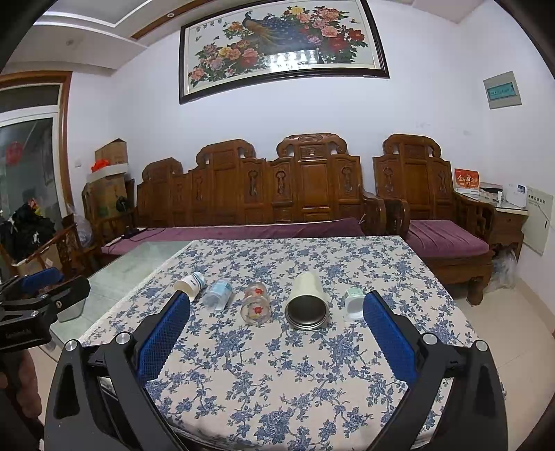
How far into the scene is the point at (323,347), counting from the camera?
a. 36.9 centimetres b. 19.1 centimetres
a.
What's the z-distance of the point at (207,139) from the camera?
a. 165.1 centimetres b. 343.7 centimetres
a.
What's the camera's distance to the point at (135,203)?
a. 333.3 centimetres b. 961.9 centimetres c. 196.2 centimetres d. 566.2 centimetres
c.
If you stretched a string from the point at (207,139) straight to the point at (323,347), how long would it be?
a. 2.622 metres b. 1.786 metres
b.
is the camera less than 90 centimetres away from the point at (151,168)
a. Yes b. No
b.
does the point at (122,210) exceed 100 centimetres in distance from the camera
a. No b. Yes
b.
